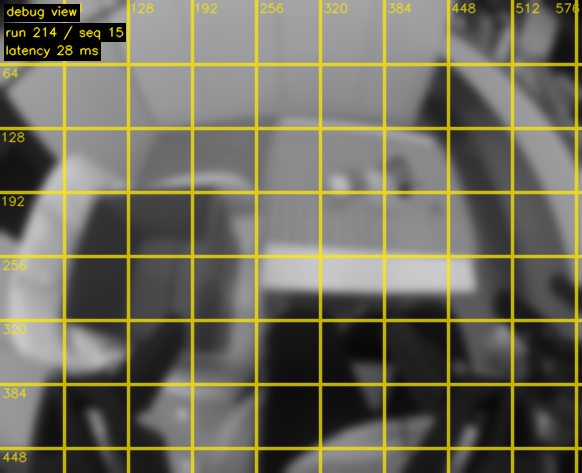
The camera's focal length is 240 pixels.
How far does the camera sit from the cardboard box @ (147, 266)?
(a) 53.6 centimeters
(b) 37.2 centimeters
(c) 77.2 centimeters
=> (a)
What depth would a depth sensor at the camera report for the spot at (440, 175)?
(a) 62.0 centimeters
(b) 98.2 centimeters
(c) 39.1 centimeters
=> (a)
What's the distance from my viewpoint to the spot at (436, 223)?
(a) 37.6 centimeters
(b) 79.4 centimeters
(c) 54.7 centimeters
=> (c)
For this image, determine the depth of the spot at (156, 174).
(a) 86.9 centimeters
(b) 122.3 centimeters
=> (b)
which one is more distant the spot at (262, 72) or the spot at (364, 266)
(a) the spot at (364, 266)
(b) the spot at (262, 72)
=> (b)
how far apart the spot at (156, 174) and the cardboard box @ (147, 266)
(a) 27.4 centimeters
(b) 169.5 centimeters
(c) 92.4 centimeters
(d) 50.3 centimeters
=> (c)
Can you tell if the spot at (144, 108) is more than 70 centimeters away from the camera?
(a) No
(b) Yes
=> (b)
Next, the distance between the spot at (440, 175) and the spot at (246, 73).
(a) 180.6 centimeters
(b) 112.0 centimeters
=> (b)
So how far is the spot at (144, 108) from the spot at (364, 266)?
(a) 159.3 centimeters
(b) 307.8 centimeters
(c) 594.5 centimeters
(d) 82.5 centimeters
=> (a)
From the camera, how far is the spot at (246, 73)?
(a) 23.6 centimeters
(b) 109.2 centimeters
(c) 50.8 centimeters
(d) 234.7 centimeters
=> (b)
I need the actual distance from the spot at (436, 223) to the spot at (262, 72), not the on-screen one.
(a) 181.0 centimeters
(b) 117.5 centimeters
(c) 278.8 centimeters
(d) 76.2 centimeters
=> (b)
